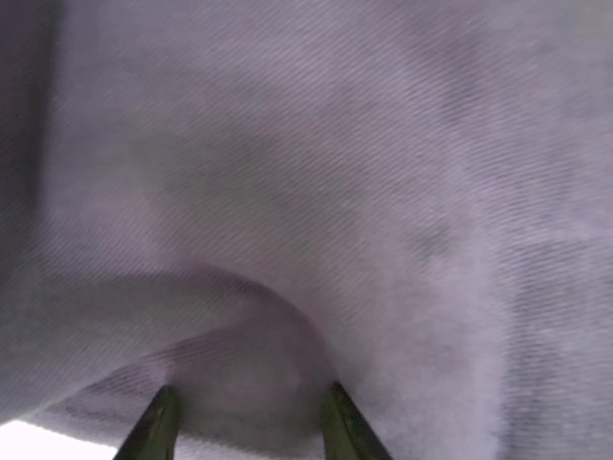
Checking the point at 572,433 against the point at 267,46, the farther from the camera turns out to be the point at 572,433.
Checking the point at 250,9 against the point at 405,399, the farther from the camera turns out to be the point at 405,399.
The point at 242,299 is at a depth of 84 millimetres.
